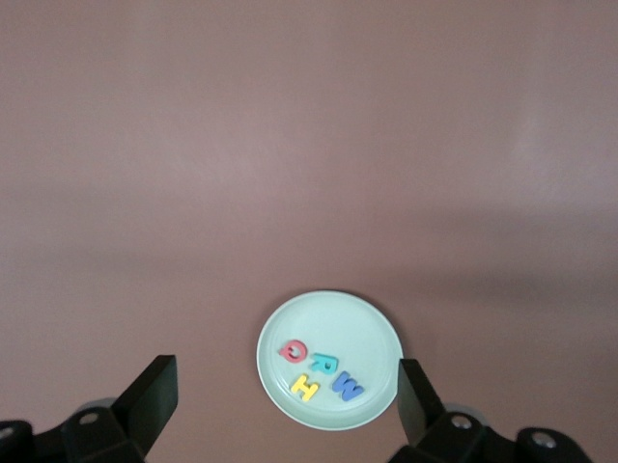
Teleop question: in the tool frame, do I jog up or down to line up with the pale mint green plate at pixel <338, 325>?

The gripper should go down.

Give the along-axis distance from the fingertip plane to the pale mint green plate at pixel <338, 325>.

About 35.1 centimeters, forward only.

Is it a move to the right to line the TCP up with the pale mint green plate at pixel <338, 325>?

Yep

